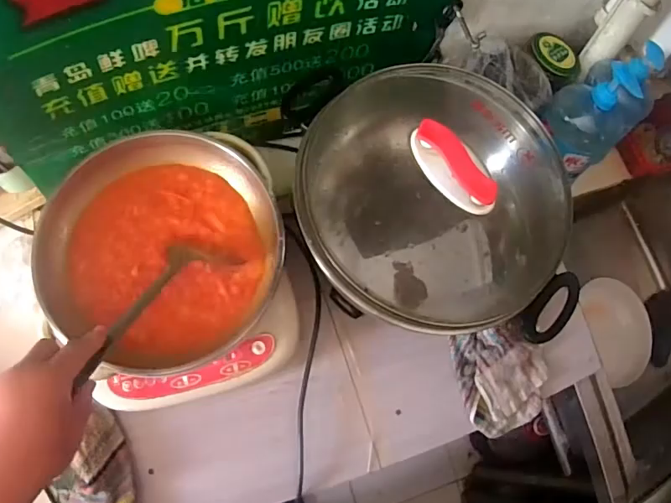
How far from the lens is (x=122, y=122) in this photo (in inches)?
23.22

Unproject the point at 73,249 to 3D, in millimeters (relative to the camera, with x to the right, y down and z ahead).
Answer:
(-322, -5, 582)

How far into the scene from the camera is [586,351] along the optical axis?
0.719 m

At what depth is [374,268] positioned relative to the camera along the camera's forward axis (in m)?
0.775

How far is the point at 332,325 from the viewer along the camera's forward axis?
689 mm

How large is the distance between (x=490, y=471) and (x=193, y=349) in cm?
102.0

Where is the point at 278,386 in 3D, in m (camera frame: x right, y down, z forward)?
(-0.071, 0.175, 0.649)

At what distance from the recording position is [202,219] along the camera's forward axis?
0.612 meters

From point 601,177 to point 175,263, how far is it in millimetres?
746

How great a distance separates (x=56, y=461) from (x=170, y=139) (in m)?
0.413

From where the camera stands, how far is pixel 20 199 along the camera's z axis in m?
0.653

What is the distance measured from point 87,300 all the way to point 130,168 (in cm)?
17.8

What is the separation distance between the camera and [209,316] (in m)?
0.584

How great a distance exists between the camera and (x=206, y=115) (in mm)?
659

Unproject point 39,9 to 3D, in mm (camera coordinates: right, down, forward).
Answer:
(-253, -223, 369)

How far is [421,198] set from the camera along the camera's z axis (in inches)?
26.11

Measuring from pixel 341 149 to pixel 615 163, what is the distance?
563 millimetres
